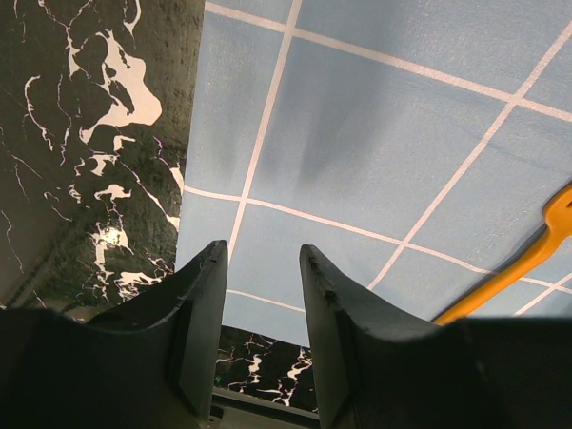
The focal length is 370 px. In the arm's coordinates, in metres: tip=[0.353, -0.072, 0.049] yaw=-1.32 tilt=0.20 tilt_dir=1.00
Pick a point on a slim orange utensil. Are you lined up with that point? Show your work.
Slim orange utensil: at (549, 241)
Going straight down, the gripper lands at: (275, 194)
Offset right in the picture ≈ 0.122 m
Offset up in the picture ≈ -0.004 m
Picture right, in the arm's axes = (cos(yaw), sin(yaw)) = (cos(-1.32), sin(-1.32)) = (0.248, -0.969)
Picture up, in the arm's axes = (-sin(yaw), cos(yaw)) = (0.969, 0.248)
Move = offset right × picture right + offset up × picture up = 0.122 × (0.248, -0.969) + (-0.004) × (0.969, 0.248) = (0.026, -0.119) m
New position = tip + move = (0.353, -0.072) + (0.026, -0.119) = (0.379, -0.191) m
Length of the move = √(0.026² + (-0.119)²) = 0.122 m
Lined up (within 0.02 m)? 0.122 ≥ 0.02, so no
